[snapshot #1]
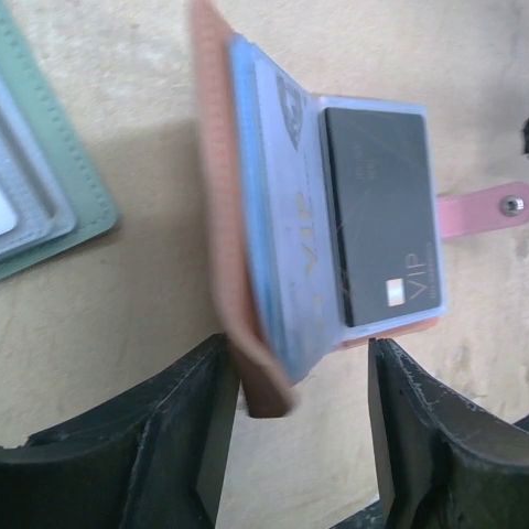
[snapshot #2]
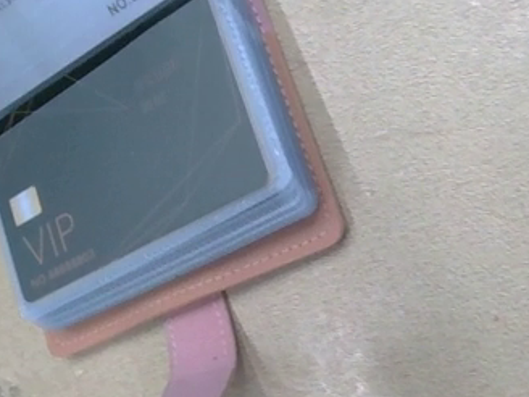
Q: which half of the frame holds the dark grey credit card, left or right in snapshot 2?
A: Left
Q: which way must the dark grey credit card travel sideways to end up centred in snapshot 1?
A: Left
